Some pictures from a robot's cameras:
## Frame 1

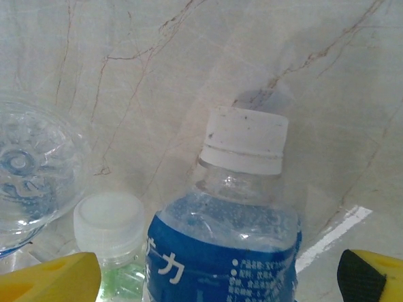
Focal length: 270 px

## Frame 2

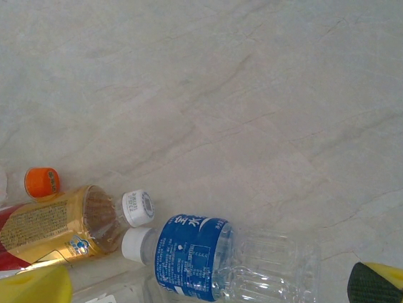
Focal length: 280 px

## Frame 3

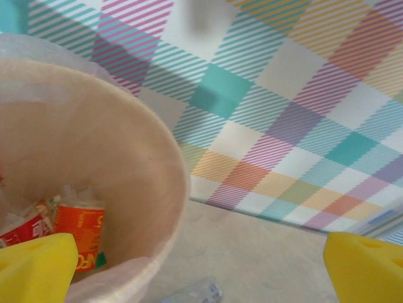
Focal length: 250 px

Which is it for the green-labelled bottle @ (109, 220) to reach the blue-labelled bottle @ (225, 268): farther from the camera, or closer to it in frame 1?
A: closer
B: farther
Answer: A
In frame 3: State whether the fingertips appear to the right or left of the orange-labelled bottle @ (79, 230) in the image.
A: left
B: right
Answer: B
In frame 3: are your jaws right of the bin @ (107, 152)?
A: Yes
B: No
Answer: A
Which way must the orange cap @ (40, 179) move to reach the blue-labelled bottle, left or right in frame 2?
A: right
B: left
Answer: A
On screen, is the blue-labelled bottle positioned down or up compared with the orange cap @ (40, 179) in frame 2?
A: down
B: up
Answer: A
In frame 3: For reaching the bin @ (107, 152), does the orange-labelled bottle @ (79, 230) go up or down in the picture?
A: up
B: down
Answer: A
